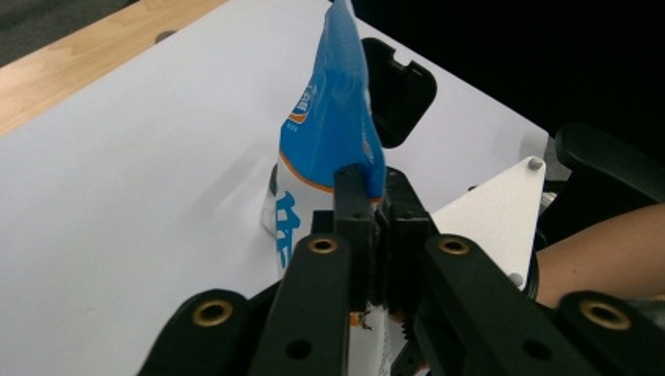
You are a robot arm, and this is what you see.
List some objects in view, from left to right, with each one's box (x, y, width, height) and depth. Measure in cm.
- black plastic part: [248, 233, 103, 143]; 6.2 cm
- black plastic part: [362, 38, 76, 111]; 26.0 cm
- black chair armrest: [555, 124, 110, 78]; 43.0 cm

